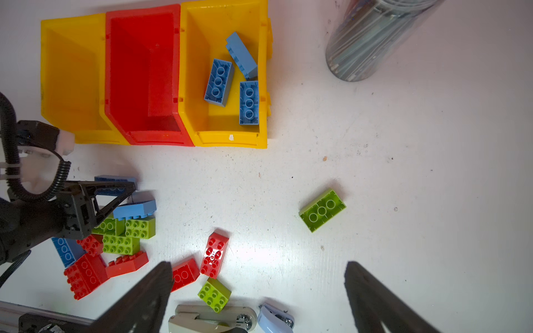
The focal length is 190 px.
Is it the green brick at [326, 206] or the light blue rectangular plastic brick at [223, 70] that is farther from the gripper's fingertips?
the light blue rectangular plastic brick
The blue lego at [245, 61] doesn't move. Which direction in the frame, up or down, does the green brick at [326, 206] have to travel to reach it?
up
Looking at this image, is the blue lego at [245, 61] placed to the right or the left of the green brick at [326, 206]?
left
